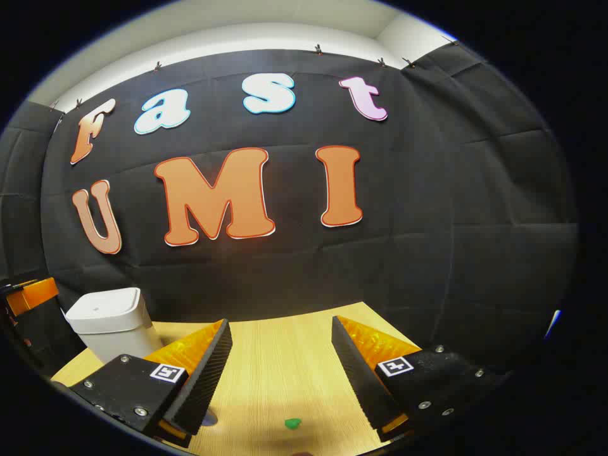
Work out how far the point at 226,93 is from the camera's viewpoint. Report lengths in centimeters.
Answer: Approx. 49.4 centimeters.
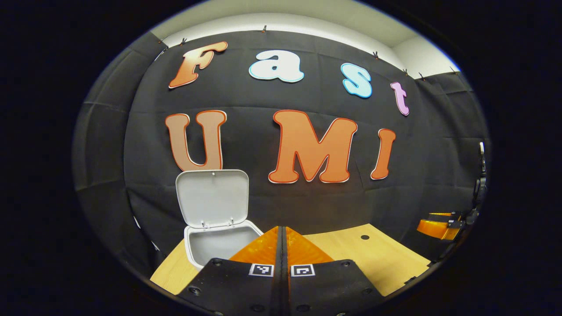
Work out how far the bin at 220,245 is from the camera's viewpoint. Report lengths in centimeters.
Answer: Approx. 38.1 centimeters.
